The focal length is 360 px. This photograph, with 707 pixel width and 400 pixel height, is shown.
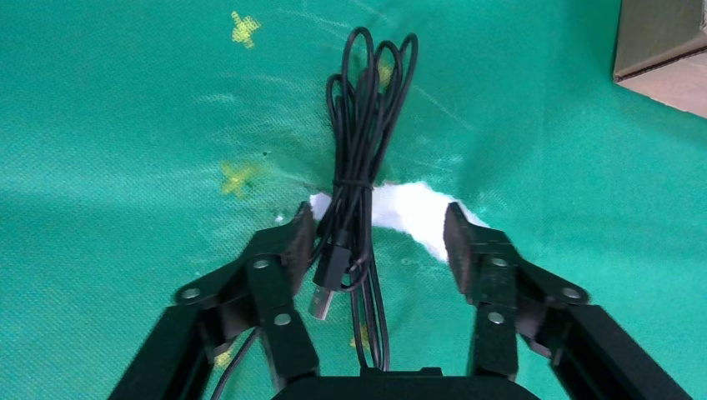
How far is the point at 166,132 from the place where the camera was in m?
0.14

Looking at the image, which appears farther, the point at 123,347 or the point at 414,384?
the point at 123,347

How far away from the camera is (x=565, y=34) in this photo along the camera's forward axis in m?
0.19

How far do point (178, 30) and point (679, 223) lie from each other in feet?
0.91

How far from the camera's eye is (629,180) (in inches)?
7.89

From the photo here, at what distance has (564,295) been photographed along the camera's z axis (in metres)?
0.10

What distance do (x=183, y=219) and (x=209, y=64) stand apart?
0.204ft

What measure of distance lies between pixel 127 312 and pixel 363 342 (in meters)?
0.09

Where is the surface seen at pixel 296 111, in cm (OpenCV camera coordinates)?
(-2.5, -3.9, 15.2)

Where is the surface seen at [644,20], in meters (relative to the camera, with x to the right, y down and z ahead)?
(0.149, -0.095, 0.187)

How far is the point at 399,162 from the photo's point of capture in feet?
0.54

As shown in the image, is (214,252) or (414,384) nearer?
(414,384)

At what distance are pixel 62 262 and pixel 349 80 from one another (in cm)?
13.0

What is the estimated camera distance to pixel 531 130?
7.22 inches

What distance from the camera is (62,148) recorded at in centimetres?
12.9

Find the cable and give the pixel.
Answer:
(363,125)

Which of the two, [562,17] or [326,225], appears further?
[562,17]

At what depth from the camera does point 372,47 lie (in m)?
0.16
